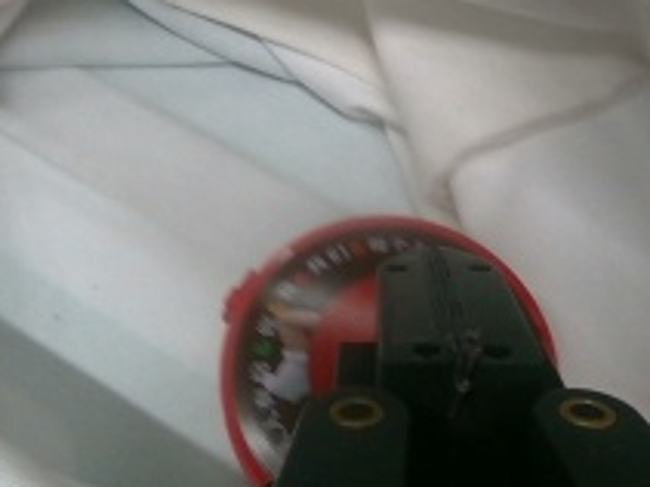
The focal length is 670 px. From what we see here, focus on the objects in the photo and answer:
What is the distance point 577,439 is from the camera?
0.220ft

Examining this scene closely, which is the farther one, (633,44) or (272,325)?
(633,44)

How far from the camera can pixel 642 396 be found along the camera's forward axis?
15.6 centimetres

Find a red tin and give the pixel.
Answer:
(309,331)

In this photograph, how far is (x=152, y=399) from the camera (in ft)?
0.627

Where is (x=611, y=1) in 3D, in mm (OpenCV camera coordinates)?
(69, -58, 160)

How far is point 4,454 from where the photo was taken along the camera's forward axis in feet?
0.443

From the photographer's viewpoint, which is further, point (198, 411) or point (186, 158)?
point (186, 158)

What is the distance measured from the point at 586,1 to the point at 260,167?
0.366 ft

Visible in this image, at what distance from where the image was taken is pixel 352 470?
0.207 ft

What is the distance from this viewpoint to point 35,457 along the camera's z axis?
0.601 ft

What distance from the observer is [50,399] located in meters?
0.190

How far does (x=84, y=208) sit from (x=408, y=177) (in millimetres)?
104

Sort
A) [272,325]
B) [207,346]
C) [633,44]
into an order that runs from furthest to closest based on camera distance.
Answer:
[207,346]
[633,44]
[272,325]

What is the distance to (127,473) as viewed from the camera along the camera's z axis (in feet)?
0.597

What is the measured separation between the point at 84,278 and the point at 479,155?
4.80 inches

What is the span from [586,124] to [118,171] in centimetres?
14.4

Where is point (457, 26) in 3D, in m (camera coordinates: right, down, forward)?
(0.037, -0.061, 0.188)
